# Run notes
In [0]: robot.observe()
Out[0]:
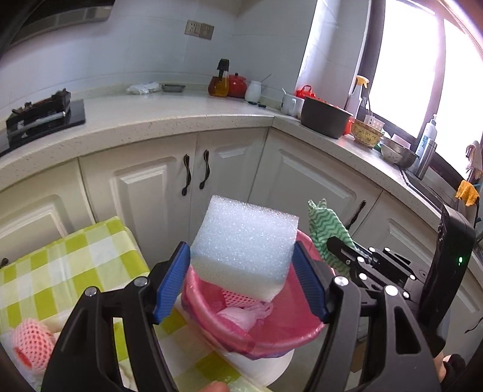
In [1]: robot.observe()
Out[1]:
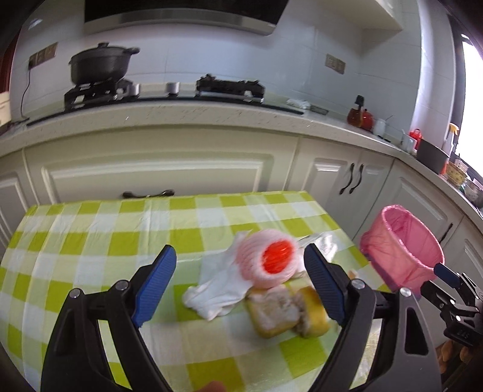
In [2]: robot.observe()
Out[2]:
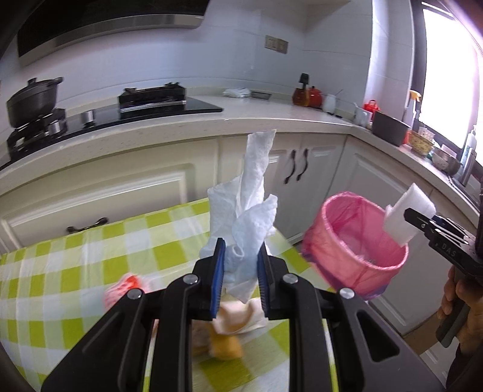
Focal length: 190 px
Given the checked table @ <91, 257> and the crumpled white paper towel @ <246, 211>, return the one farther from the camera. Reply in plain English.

The checked table.

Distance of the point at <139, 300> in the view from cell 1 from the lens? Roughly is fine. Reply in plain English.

The depth is 66 millimetres.

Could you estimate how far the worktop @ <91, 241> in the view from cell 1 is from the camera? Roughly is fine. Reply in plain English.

About 249 millimetres from the camera.

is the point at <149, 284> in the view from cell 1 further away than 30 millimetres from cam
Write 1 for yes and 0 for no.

1

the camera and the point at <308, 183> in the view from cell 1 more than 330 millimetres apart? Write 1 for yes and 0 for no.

1

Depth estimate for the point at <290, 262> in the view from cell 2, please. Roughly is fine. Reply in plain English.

Maybe 334 millimetres.

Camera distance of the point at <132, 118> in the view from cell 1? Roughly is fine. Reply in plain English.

Looks like 276 millimetres.

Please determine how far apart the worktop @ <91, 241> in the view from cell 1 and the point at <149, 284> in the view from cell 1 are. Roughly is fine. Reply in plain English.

roughly 283 millimetres

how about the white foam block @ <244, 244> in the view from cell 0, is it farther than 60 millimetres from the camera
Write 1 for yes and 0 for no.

1

